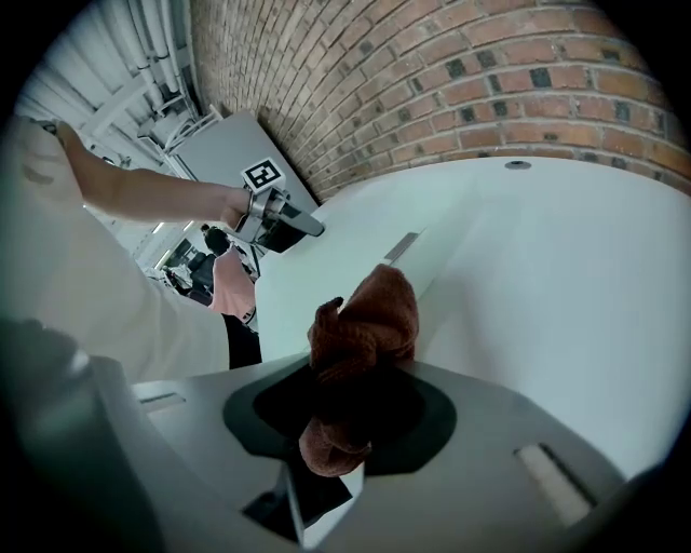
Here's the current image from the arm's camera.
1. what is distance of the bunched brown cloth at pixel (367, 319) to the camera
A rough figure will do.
10 centimeters
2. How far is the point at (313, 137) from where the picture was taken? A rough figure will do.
67 centimeters
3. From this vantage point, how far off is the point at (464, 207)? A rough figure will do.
21 centimeters
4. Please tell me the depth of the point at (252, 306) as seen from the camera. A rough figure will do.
155 centimeters
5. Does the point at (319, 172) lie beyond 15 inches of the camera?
Yes
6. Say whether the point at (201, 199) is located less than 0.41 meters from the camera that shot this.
Yes
